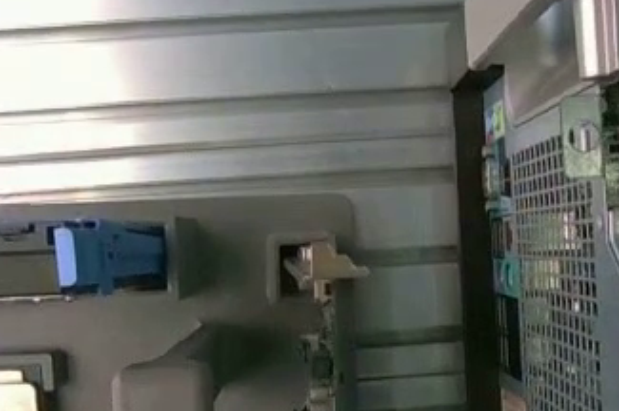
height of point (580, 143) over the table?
It's 15.2cm up.

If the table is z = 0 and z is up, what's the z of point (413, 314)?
Its height is 0.0cm.

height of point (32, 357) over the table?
Its height is 2.0cm.

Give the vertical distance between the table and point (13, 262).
It's 15.6cm up.

